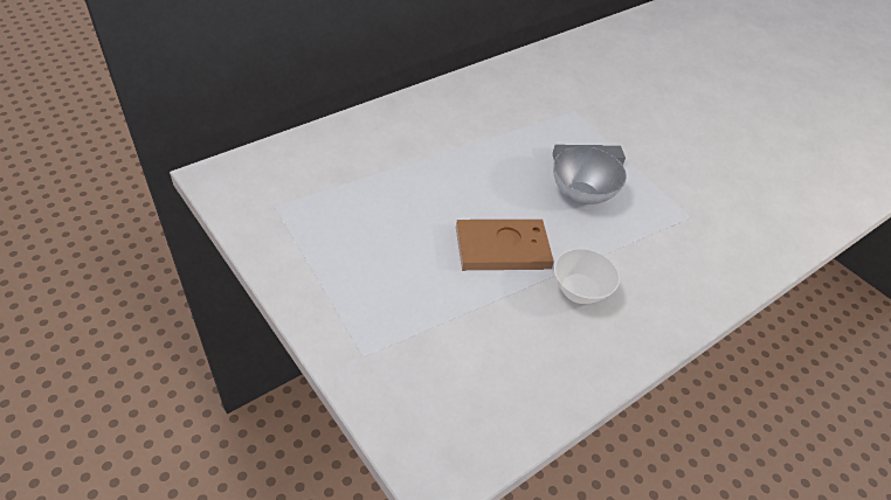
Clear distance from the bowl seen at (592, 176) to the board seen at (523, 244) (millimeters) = 55 mm
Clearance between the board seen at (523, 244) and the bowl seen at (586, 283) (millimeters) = 12 mm
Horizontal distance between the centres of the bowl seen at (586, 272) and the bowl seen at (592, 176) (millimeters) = 188 mm
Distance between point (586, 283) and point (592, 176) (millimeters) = 208 mm
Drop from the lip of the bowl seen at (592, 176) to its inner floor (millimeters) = 44 mm
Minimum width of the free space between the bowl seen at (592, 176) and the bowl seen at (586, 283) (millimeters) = 94 mm
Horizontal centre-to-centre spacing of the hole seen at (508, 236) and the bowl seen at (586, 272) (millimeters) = 118 mm
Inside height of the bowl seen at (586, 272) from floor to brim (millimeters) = 31 mm
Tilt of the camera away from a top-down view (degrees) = 43 deg
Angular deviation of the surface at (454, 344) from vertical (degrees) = 90 deg
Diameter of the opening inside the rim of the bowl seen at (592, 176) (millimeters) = 103 mm
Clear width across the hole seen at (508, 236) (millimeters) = 35 mm
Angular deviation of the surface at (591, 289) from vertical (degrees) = 89 deg
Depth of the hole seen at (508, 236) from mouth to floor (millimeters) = 5 mm
